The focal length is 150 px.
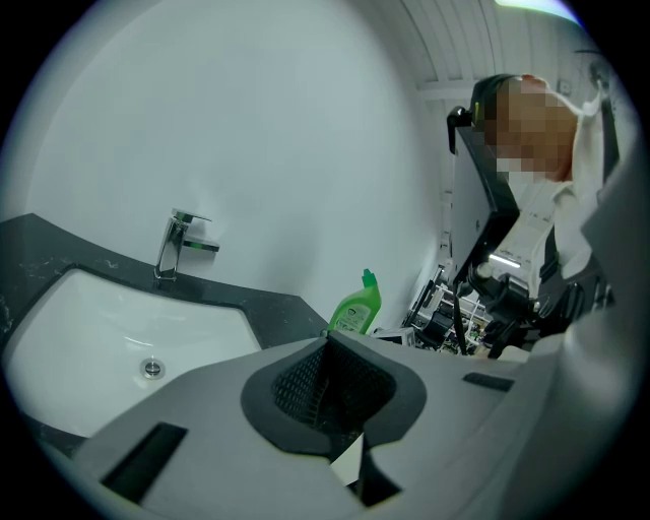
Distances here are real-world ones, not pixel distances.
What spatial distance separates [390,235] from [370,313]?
96.6 cm

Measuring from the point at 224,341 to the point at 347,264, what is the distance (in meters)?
0.711

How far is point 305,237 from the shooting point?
0.613 metres

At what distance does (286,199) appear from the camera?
50.6 cm

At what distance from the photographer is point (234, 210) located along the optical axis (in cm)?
40.4

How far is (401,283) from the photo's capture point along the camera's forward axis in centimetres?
180.5

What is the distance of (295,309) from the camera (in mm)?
532

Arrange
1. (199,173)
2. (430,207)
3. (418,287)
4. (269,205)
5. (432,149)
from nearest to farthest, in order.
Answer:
(199,173) → (269,205) → (432,149) → (430,207) → (418,287)

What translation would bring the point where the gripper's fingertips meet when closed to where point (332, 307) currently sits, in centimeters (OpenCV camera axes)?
(3.2, 25.5, 80.7)

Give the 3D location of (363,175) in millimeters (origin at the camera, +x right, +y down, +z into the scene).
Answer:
(189, -421, 719)

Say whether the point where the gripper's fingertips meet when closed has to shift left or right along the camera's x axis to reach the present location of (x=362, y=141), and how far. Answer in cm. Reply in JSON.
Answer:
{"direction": "right", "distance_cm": 16.7}

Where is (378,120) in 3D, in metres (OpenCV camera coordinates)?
(0.286, -0.754, 0.650)

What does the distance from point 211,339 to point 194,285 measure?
18.0cm

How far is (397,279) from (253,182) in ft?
5.482

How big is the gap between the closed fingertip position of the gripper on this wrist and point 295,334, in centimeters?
32.5

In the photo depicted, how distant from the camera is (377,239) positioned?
1.014m

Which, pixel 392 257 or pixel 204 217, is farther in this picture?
pixel 392 257

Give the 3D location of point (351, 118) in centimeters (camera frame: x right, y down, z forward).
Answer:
(11.5, -62.5, 54.3)

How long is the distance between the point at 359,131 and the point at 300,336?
0.871 meters

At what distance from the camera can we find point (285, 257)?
1.916 feet

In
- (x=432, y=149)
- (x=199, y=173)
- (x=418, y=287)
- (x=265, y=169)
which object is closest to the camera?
(x=199, y=173)

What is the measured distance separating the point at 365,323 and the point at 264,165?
519 millimetres

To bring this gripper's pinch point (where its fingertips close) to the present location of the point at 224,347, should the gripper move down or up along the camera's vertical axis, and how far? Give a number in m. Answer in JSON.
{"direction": "down", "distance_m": 0.128}

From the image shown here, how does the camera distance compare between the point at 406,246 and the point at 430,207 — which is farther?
the point at 430,207

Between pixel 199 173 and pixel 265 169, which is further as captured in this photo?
pixel 265 169

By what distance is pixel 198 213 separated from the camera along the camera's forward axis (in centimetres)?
33.9

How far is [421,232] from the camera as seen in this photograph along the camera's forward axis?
69.73 inches
